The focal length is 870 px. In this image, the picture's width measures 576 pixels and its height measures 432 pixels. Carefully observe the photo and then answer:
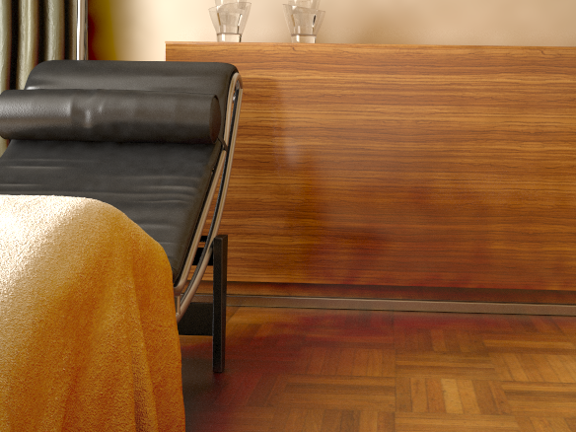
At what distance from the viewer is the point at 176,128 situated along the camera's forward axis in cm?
221

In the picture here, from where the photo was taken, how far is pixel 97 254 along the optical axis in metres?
1.28

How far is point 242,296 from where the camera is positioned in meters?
3.03

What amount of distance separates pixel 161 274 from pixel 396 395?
2.43 ft

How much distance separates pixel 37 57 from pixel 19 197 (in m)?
1.91

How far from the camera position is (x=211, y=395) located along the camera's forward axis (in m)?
2.09

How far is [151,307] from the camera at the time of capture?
157 cm

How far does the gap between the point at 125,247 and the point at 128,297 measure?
8 cm

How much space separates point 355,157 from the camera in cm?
293

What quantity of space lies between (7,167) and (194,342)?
722 mm

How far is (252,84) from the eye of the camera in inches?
116

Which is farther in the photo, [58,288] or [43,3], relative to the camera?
[43,3]

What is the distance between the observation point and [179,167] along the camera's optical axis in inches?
87.2

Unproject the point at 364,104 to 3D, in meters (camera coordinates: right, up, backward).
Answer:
(0.26, 0.38, -2.90)

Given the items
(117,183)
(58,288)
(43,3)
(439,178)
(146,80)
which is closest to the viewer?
(58,288)

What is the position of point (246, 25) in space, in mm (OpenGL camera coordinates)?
(-165, 743, -3360)

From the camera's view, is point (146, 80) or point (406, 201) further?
point (406, 201)

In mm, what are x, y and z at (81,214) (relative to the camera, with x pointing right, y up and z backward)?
(-297, 4, -1290)

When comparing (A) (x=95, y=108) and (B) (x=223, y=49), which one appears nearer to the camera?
(A) (x=95, y=108)

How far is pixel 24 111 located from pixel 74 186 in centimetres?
26

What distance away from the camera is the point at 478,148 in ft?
9.42

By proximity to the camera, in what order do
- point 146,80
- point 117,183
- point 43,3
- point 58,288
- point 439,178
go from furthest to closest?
point 43,3 > point 439,178 > point 146,80 > point 117,183 > point 58,288

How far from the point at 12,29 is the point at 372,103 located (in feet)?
4.33
